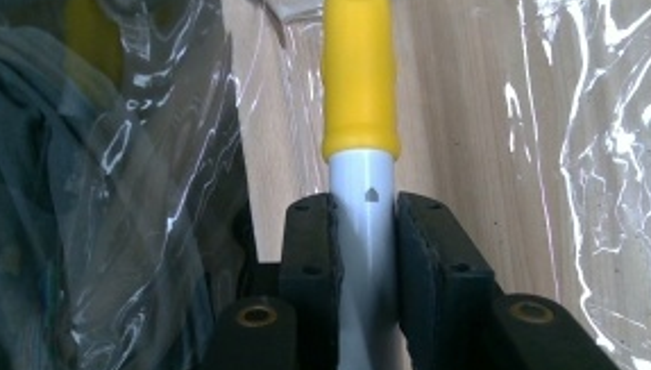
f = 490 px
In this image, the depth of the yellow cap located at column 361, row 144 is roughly 11 cm.
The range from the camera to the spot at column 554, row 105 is 20 cm.
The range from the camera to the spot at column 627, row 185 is 20 cm.
